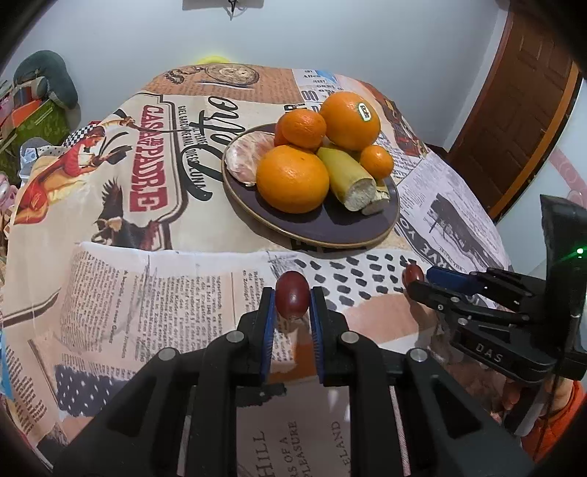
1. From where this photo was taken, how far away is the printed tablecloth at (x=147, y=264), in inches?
Close to 5.7 in.
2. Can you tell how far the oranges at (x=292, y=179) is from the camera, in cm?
Approximately 16.5 cm.
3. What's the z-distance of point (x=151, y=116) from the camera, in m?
Depth: 0.265 m.
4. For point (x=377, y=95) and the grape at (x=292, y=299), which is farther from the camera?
Farther: point (x=377, y=95)
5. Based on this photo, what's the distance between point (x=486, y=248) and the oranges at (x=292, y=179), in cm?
My estimate is 31.3 cm.
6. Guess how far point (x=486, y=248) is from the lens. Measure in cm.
25.2 cm from the camera.
